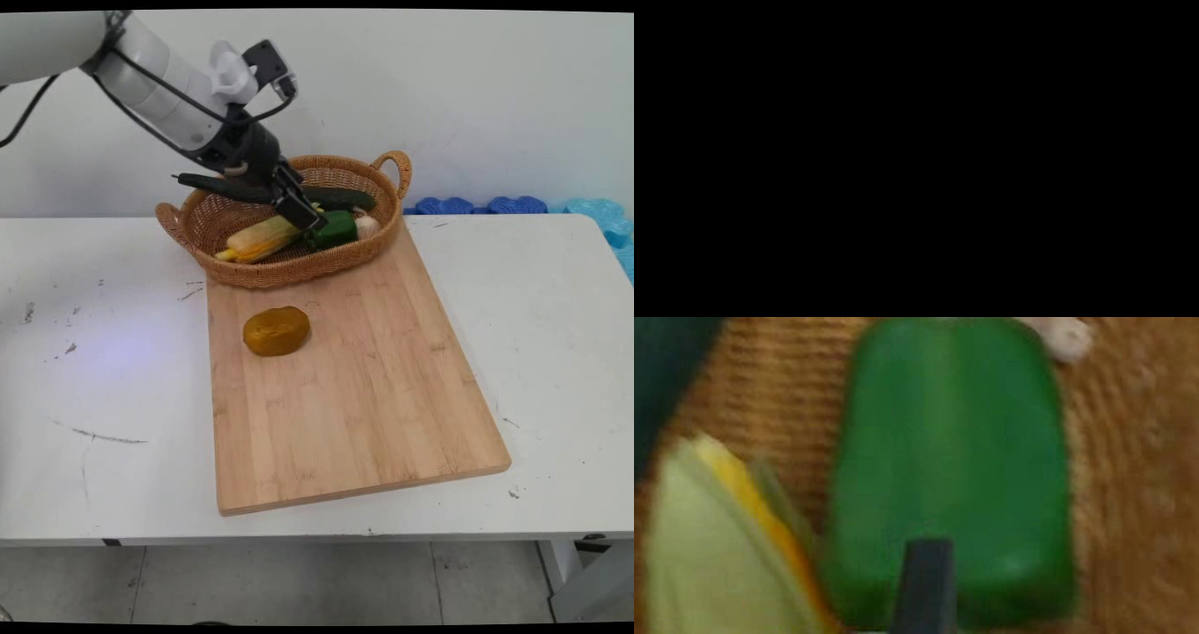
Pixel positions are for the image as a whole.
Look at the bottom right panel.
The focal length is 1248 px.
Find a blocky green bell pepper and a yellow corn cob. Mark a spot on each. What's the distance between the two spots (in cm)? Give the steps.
Blocky green bell pepper: pixel (952, 465), depth ≈ 28.8 cm
Yellow corn cob: pixel (717, 570), depth ≈ 30.1 cm
Gap across the image ≈ 6.2 cm
Depth gap = 30.1 - 28.8 = 1.3 cm
Straight-line distance = √(gap across the image² + depth gap²) = √(6.2² + 1.3²) = 6.3 cm
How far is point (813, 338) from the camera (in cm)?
36.6
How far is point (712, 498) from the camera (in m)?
0.31
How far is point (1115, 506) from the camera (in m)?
0.34
